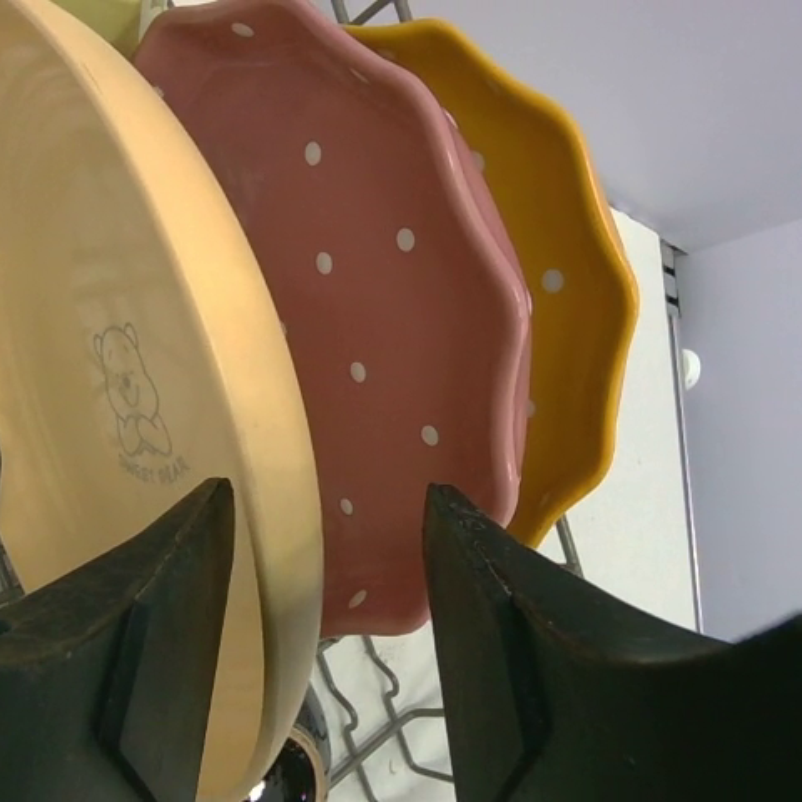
In which lateral direction, left or right, does the plate at pixel (112, 350) sit relative to the gripper?
Hmm, left.

Tool tip moves 10 cm along its heading. Still short of the plate at pixel (112, 350) afterwards? (yes/no)
No

